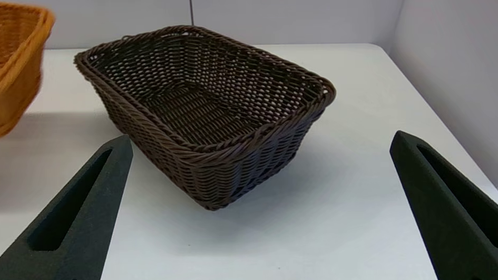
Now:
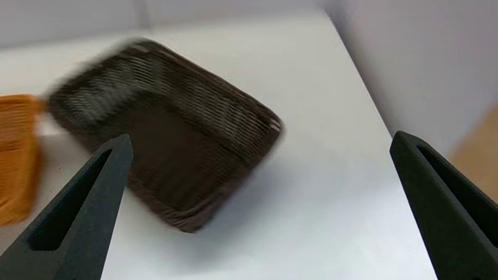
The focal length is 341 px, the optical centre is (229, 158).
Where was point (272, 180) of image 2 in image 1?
[314, 168]
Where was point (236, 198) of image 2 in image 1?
[269, 181]
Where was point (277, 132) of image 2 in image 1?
[326, 95]
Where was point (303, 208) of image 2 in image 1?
[354, 199]
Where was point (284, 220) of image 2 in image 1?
[328, 209]
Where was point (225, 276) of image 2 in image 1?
[244, 261]
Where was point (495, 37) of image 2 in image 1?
out of view
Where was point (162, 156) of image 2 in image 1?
[188, 134]
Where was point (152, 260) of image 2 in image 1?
[154, 233]
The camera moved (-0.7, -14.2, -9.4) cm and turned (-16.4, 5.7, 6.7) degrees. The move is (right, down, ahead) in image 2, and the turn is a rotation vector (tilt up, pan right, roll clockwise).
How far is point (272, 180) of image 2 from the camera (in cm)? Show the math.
In image 1: (314, 168)
Lens distortion: small
Without the rotation = (314, 168) rotated by (16.4, -5.7, -6.7) degrees = (276, 61)
Shift in y = 61 - 180 = -119 px
Pixels from centre = 61 - 158 = -97 px
Depth = (focal length * move down - pixels from centre * move ahead) / shift = (341 * (-14.2) - (-97) * (-9.4)) / (-119) = (-4842.2 - 911.8) / (-119) = -5754 / (-119) = 48.4 cm
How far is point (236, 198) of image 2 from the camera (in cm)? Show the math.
In image 1: (269, 181)
Lens distortion: small
Without the rotation = (269, 181) rotated by (16.4, -5.7, -6.7) degrees = (232, 80)
Shift in y = 80 - 198 = -118 px
Pixels from centre = 80 - 158 = -78 px
Depth = (focal length * move down - pixels from centre * move ahead) / shift = (341 * (-14.2) - (-78) * (-9.4)) / (-118) = (-4842.2 - 733.2) / (-118) = -5575.4 / (-118) = 47.2 cm
